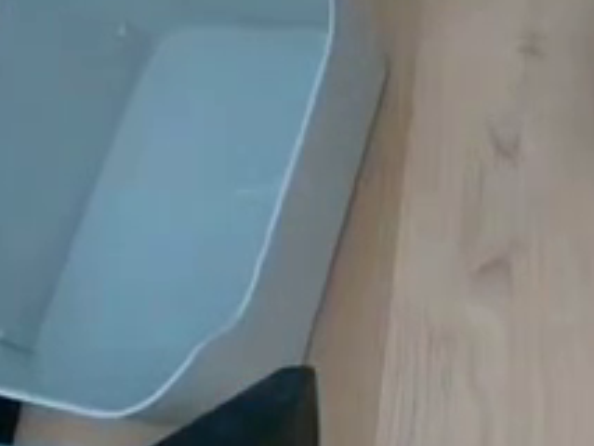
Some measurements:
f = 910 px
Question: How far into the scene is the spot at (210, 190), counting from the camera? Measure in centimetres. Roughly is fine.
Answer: 39

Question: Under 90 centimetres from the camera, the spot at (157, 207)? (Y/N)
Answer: Y

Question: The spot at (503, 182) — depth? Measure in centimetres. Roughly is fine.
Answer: 34

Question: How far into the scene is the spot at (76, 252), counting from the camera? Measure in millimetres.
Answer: 411

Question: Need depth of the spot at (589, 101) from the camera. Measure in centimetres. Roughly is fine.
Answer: 34

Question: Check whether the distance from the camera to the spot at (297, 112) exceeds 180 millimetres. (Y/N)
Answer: Y

